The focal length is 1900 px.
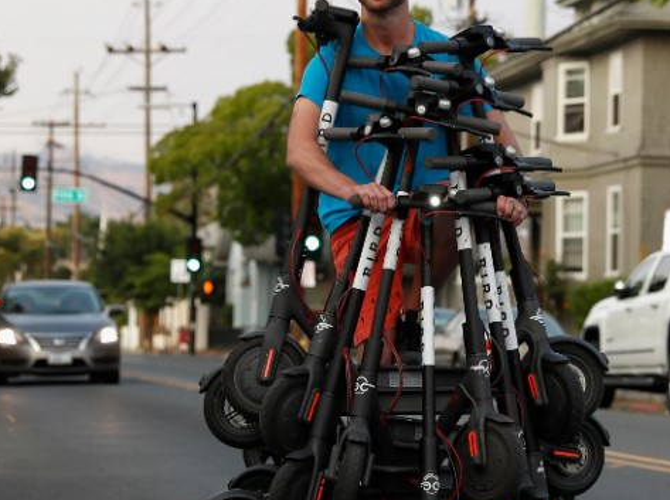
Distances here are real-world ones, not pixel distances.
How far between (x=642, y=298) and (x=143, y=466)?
36.5ft

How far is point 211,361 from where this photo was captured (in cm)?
5027

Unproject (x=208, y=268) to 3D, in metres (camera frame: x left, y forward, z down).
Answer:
(5.16, 77.82, 0.76)

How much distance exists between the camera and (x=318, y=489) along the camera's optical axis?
226 inches

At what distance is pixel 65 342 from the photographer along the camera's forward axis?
27.2 metres

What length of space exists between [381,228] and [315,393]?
578 millimetres

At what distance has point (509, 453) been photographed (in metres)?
5.66

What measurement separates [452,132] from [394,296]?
0.56m

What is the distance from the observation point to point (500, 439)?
5687mm

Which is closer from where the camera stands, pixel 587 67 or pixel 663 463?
pixel 663 463

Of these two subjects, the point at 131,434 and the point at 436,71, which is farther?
the point at 131,434

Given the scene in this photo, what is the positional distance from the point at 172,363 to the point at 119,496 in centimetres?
3659

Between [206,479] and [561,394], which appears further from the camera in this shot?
[206,479]

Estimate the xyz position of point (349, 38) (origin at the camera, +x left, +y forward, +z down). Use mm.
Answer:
(-46, 6192, -686)

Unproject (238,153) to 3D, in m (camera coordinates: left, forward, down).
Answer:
(3.24, 63.91, -3.23)

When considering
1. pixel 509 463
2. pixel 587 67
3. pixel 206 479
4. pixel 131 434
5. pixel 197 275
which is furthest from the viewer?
pixel 197 275

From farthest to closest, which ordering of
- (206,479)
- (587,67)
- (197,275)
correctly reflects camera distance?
1. (197,275)
2. (587,67)
3. (206,479)

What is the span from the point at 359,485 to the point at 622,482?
19.8 ft

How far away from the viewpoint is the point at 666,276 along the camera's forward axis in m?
22.3

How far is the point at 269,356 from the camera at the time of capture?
240 inches

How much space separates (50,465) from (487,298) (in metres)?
7.83

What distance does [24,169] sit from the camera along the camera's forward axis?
4768 cm

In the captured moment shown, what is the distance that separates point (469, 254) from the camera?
6016 mm
